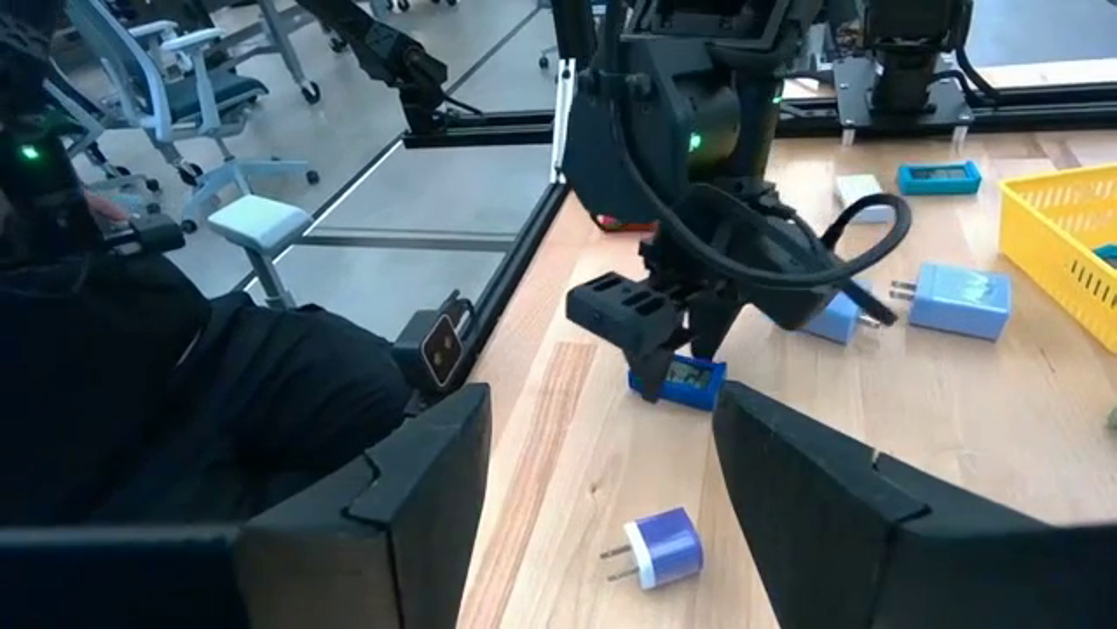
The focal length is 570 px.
2.7 centimetres: is the blue plug adapter near (960, 297) wider than that? Answer yes or no.

yes

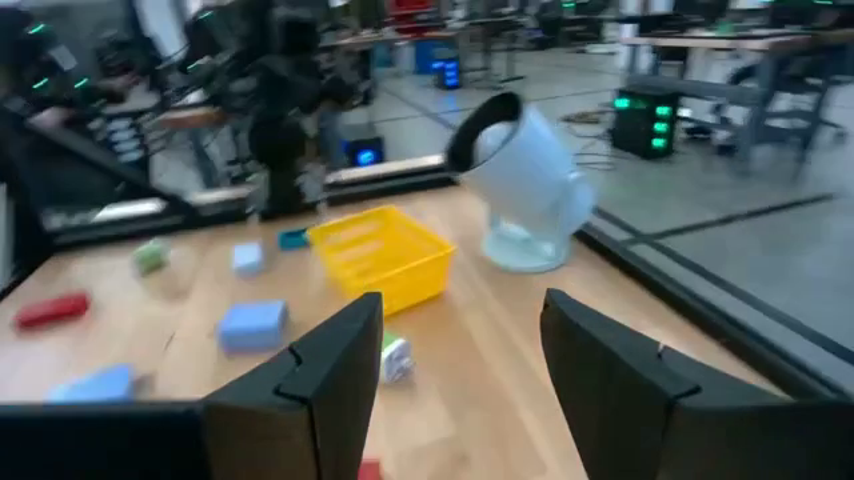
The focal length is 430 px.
9 centimetres: is the lavender charger block near (254, 322) wider than that? Answer yes or no.

no

